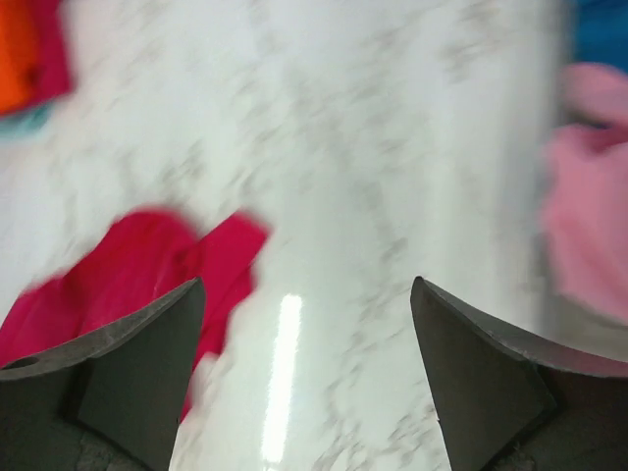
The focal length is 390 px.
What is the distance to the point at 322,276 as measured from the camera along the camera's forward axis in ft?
1.362

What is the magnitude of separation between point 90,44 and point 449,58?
492 millimetres

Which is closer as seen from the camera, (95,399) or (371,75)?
(95,399)

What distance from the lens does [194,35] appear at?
50.0cm

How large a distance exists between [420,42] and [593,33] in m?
0.159

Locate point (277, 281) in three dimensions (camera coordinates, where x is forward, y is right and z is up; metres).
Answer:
(0.427, -0.039, -0.050)

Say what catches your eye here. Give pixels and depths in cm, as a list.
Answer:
- light pink t-shirt (589,216): 26.5 cm
- blue t-shirt (601,29): 32.9 cm

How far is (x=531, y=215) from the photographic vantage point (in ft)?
1.217

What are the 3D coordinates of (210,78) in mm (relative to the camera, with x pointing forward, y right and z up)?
(485, -129, 200)

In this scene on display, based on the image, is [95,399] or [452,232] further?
[452,232]

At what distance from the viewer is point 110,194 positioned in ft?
1.641

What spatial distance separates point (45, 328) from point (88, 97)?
31.5 centimetres

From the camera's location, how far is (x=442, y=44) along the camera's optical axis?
41.5 centimetres

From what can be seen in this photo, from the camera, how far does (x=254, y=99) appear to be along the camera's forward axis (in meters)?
0.464

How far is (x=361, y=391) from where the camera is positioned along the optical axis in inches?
15.32

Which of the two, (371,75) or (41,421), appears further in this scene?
(371,75)

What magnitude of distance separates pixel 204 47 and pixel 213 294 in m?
0.319

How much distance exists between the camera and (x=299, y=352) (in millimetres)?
410
